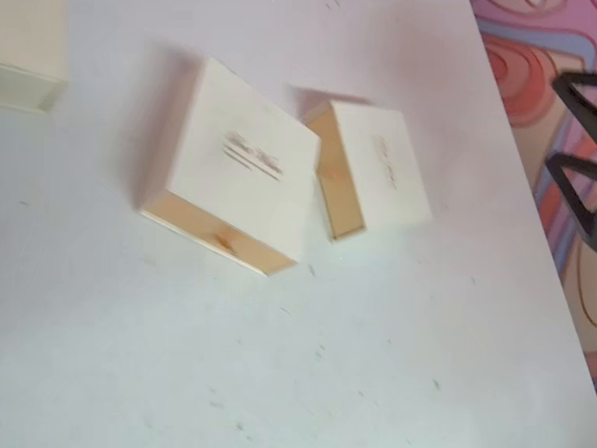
1. At what distance from the camera does the point at 292,415 appear, in cm? Format: JSON
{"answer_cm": 31.9}
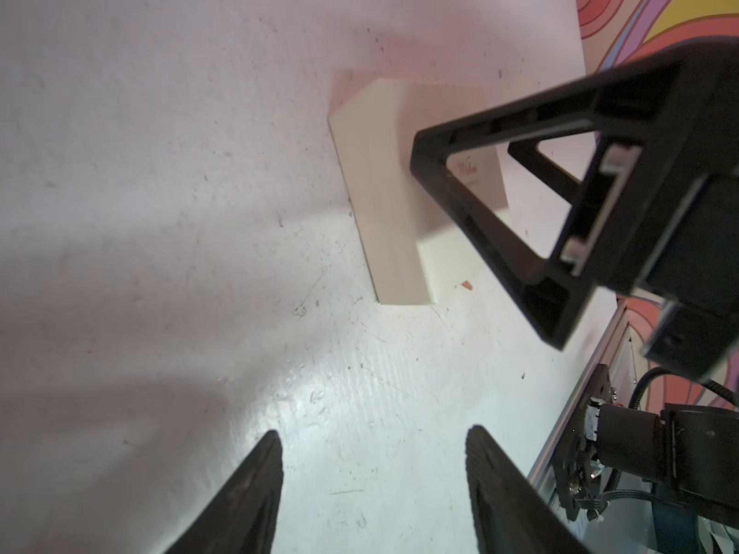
2. At what distance from the camera does the point at 184,257 appear, in cm? Format: JSON
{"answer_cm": 10.5}
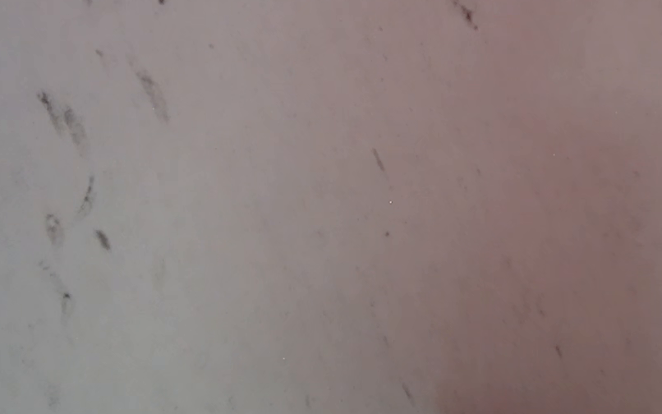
3. At what distance from the camera does the point at 171,170 appear, in cm? Format: JSON
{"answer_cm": 13.5}
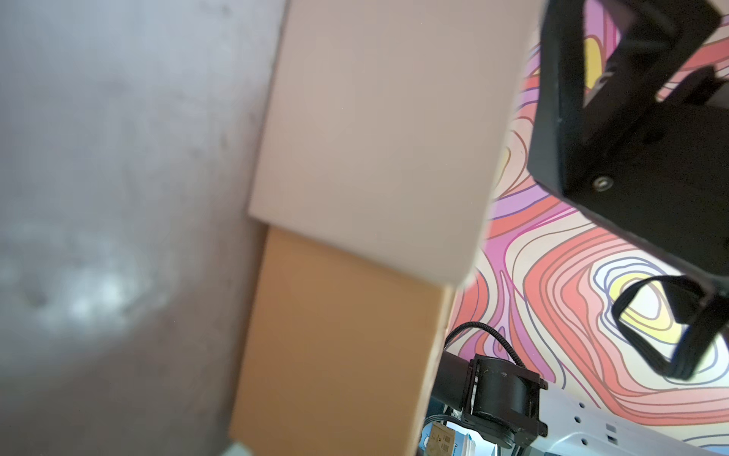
4. At what distance from the camera does the point at 606,312 appear, in cm? Format: JSON
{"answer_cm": 51.8}
